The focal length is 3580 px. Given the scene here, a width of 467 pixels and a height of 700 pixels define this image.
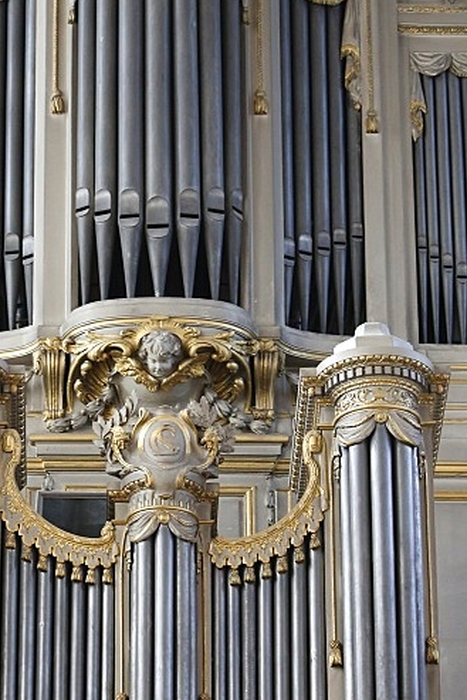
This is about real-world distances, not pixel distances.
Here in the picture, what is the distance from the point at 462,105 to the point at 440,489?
253cm

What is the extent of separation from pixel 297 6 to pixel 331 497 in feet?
16.8

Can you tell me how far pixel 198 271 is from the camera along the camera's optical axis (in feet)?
66.9

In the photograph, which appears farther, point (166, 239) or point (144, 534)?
point (166, 239)

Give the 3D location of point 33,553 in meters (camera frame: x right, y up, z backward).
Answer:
(-0.97, -0.98, -17.36)

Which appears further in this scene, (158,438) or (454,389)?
(454,389)

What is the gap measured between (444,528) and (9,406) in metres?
3.72

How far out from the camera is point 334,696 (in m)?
17.0

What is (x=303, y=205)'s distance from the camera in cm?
2105

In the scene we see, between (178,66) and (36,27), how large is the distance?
100cm

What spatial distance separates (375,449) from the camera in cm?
1737

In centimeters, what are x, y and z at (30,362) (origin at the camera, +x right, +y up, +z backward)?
(-115, -7, -2029)

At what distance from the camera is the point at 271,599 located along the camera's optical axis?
1729 centimetres

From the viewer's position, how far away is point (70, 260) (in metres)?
20.5

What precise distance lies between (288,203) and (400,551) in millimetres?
4235

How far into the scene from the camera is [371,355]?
17.6m

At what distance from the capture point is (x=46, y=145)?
20.9 metres

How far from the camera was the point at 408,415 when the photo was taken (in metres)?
17.5

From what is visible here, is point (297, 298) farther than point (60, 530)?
Yes

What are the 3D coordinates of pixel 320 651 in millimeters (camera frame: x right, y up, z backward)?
(412, -1432, -17081)

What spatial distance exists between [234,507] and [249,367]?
0.81 metres
